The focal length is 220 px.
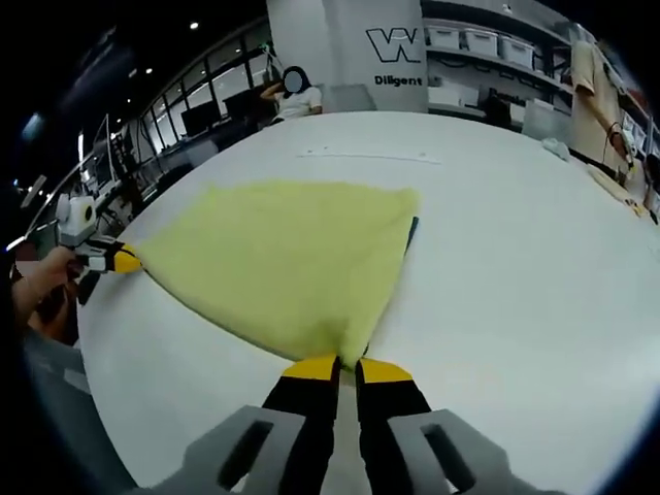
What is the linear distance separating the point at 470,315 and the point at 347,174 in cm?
25.8

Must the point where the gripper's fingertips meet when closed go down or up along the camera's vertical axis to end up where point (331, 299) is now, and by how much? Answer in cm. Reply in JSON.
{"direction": "up", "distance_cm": 2.7}

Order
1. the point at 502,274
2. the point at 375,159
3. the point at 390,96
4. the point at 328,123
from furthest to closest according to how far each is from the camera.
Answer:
the point at 390,96, the point at 328,123, the point at 375,159, the point at 502,274

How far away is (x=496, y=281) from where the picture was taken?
0.148m

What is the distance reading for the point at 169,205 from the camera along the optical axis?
385 millimetres

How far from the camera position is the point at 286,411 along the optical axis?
0.059 metres

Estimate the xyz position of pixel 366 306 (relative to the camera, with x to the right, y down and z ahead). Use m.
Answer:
(0.016, 0.032, 0.137)

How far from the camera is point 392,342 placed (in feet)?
0.428

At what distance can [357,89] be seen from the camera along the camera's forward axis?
1557mm

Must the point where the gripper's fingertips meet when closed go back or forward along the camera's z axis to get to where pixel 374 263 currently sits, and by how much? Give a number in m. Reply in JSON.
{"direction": "forward", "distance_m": 0.034}

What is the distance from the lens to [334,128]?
573 millimetres

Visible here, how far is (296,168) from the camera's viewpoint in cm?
36.0

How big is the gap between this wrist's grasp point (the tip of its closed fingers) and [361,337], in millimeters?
11

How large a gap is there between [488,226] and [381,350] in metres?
0.175

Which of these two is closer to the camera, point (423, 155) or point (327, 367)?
point (327, 367)

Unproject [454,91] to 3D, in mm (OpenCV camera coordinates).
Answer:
(949, -1410, 1250)

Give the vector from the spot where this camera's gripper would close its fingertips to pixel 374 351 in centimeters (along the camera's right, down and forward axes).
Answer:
(0.9, 0.4, 0.0)

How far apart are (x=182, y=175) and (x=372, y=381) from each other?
270.1cm

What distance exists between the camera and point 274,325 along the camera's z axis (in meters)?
0.140

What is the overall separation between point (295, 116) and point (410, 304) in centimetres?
186.1

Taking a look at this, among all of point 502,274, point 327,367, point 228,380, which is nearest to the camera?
point 327,367

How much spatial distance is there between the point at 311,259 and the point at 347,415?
0.400 ft

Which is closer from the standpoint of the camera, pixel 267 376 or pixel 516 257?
pixel 267 376

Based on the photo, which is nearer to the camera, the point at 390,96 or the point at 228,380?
the point at 228,380

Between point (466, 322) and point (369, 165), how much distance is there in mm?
280

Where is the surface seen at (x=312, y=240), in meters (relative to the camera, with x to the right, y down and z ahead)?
(-0.027, -0.016, 0.199)

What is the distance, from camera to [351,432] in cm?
9.2
